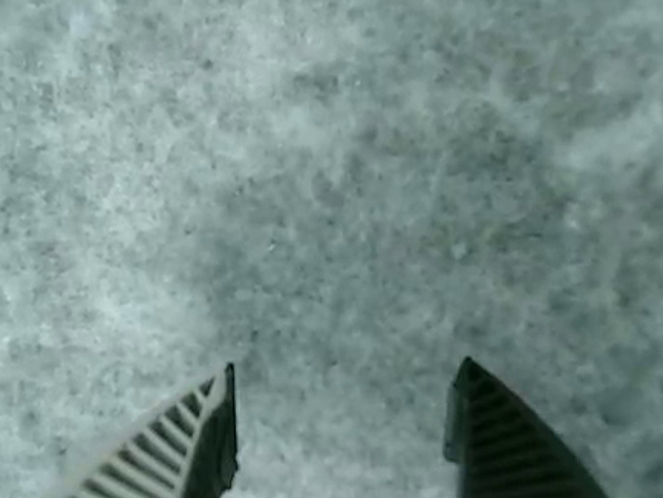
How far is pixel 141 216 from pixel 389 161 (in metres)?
0.052

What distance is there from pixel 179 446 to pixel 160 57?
0.078m

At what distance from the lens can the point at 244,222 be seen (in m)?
0.140

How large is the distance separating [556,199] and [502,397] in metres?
0.044

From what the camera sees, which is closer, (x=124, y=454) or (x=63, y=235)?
(x=124, y=454)

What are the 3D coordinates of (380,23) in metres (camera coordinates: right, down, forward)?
(0.009, -0.043, 0.136)

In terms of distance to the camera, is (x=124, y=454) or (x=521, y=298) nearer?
(x=124, y=454)

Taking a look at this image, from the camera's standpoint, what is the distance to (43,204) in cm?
14.2

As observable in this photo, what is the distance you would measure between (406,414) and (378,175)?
0.049 meters

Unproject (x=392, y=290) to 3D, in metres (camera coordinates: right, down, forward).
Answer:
(0.012, 0.008, 0.140)

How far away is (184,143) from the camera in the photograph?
14.0cm

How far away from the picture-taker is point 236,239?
14.1 centimetres

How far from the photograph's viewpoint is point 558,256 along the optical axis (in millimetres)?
137

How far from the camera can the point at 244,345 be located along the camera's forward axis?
14.2cm

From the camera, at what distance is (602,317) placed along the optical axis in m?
0.138

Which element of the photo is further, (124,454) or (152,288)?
(152,288)

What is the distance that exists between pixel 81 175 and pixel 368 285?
63 millimetres

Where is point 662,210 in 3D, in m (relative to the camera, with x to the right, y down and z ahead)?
(0.062, -0.007, 0.135)

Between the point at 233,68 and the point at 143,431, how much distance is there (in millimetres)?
73

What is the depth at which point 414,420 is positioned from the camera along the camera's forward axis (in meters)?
0.142

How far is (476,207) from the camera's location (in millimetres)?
137
